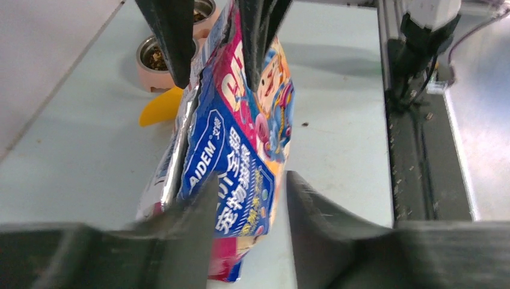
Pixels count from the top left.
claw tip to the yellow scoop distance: 37.9 cm
